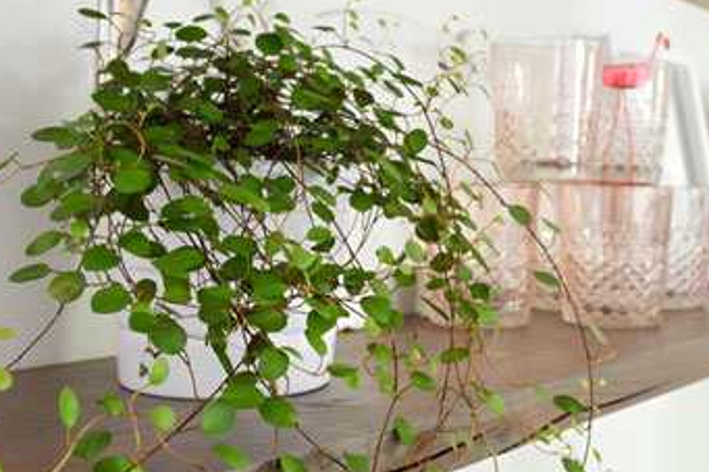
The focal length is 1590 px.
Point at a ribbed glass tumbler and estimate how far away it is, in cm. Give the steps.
Location: (543, 105)
Opposite edges: (535, 179), (554, 38)
Size in pixels = √((554 − 535)² + (179 − 38)²) = 142 px
Physical size ≈ 10.3 cm
Depth = focal length × physical size ÷ size in pixels = 1590 × 10.3 ÷ 142 = 115.3 cm
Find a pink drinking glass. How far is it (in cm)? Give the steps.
Location: (631, 119)
Opposite edges: (618, 181), (660, 36)
Size in pixels = √((660 − 618)² + (181 − 36)²) = 151 px
Physical size ≈ 11.9 cm
Depth = focal length × physical size ÷ size in pixels = 1590 × 11.9 ÷ 151 = 125.3 cm
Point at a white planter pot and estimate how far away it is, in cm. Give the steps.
Location: (213, 369)
Opposite edges: (117, 364), (331, 358)
Size in pixels = √((331 − 117)² + (364 − 358)²) = 214 px
Physical size ≈ 11.3 cm
Depth = focal length × physical size ÷ size in pixels = 1590 × 11.3 ÷ 214 = 84.0 cm
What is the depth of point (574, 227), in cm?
117.2
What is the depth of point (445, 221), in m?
0.84
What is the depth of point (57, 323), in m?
0.92
